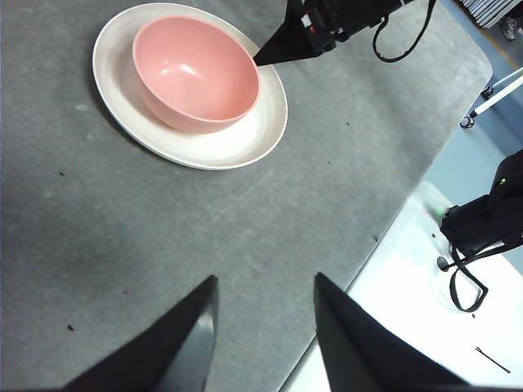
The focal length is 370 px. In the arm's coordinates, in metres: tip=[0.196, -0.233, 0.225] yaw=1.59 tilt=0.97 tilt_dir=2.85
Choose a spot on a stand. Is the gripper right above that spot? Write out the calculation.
Stand: at (482, 236)
Going straight down, the gripper lands at: (160, 363)
Error right in the image ≈ 0.370 m
Error up in the image ≈ 0.159 m
Image right, in the arm's axes = (cos(yaw), sin(yaw)) = (cos(1.59), sin(1.59)) = (-0.019, 1.000)
Image up, in the arm's axes = (-sin(yaw), cos(yaw)) = (-1.000, -0.019)
Move = error right × image right + error up × image up = 0.370 × (-0.019, 1.000) + 0.159 × (-1.000, -0.019) = (-0.166, 0.367) m
New position = tip + move = (0.196, -0.233) + (-0.166, 0.367) = (0.030, 0.134) m
Distance to move = √((-0.166)² + 0.367²) = 0.403 m
Lined up (within 0.02 m)? 0.403 ≥ 0.02, so no
